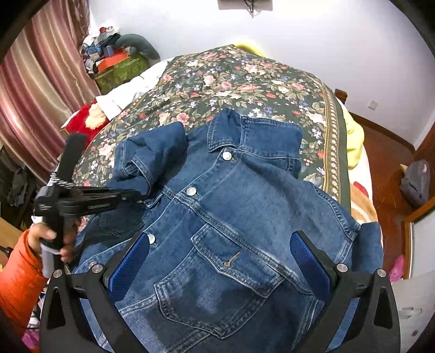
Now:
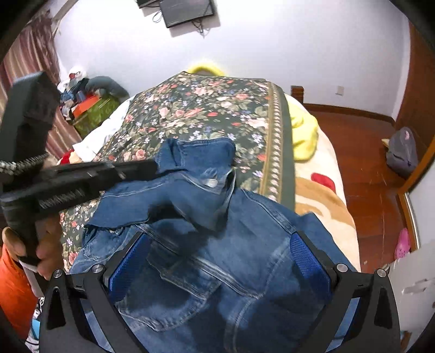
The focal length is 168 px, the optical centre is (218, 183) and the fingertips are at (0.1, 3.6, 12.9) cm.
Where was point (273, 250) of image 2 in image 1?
[335, 251]
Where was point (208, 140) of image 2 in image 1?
[277, 121]
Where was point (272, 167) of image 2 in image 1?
[331, 167]
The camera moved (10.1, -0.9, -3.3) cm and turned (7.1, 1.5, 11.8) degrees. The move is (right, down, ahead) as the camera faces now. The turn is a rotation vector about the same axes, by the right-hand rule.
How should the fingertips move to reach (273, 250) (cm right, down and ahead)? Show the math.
Match in image 1: (335, 251)
Lens distortion: too large to triangulate
Depth ≈ 19.9 cm
Right of the camera ≈ 7.2 cm
Down from the camera ≈ 8.8 cm
Offset = (right, down, depth) − fingertips = (7.2, 8.8, 19.9) − (0.1, 3.6, 12.9) = (7.1, 5.2, 7.0) cm
Between the fingers? no
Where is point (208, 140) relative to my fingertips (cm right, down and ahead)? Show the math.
Match in image 1: (277, 121)
Lens distortion: too large to triangulate
Depth ≈ 33.4 cm
Right of the camera ≈ -2.2 cm
Down from the camera ≈ -8.6 cm
Offset = (right, down, depth) − fingertips = (-2.2, -8.6, 33.4) − (0.1, 3.6, 12.9) = (-2.3, -12.2, 20.5) cm
Between the fingers? no
